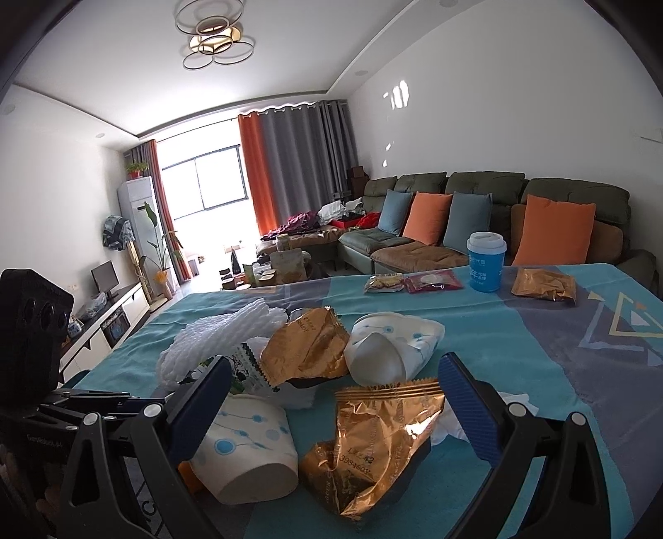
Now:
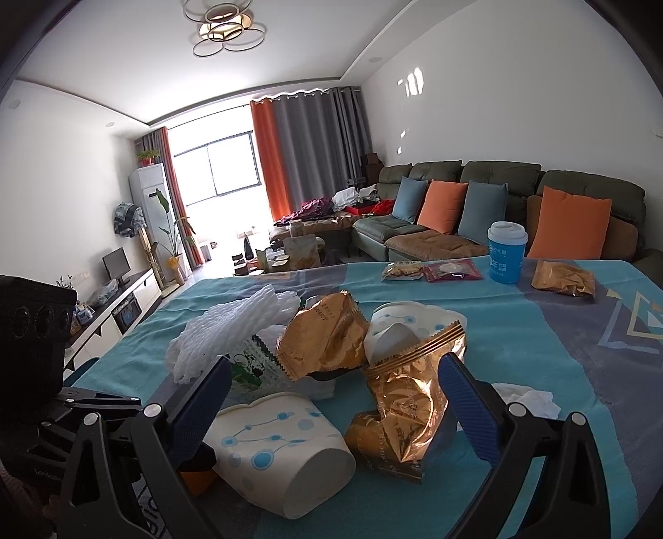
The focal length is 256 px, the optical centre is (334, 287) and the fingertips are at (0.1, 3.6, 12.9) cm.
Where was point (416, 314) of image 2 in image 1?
[395, 324]
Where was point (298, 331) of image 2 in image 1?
[280, 342]
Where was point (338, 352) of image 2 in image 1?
[318, 361]
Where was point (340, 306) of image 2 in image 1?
[322, 319]
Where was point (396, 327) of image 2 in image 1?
[374, 336]
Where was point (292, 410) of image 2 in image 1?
[266, 416]
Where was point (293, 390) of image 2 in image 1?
[270, 400]
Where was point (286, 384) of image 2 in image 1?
[265, 394]
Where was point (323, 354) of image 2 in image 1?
[302, 362]
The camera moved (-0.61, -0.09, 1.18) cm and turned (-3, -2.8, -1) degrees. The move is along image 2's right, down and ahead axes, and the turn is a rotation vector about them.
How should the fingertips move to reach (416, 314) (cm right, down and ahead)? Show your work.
Match in image 1: (395, 324)
Lens distortion: small
With the camera's turn undone = (395, 324) rotated by (3, 2.8, 1) degrees = (407, 312)
Parallax in x = 407 - 416 = -9 px, too small to triangulate
Depth by eye: about 22.3 cm
Right of the camera: about 7.5 cm
Down from the camera: about 2.4 cm
Offset = (right, down, depth) - fingertips = (7.5, 2.4, 22.3) - (0.1, 3.6, 12.9) = (7.4, -1.2, 9.4) cm
Between the fingers? no
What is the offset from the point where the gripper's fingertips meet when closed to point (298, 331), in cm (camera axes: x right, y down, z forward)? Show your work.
Match in image 1: (280, 342)
Lens distortion: small
With the camera's turn undone = (280, 342) rotated by (3, 2.8, 1) degrees = (293, 327)
Parallax in x = 293 - 298 = -5 px, too small to triangulate
Depth by eye: about 19.5 cm
Right of the camera = (x - centre x) * depth / focal length = (298 - 334) * 19.5 / 256 = -2.7 cm
Down from the camera = (y - centre y) * depth / focal length = (331 - 287) * 19.5 / 256 = 3.4 cm
Offset = (right, down, depth) - fingertips = (-2.7, 3.4, 19.5) - (0.1, 3.6, 12.9) = (-2.8, -0.2, 6.6) cm
Between the fingers? no
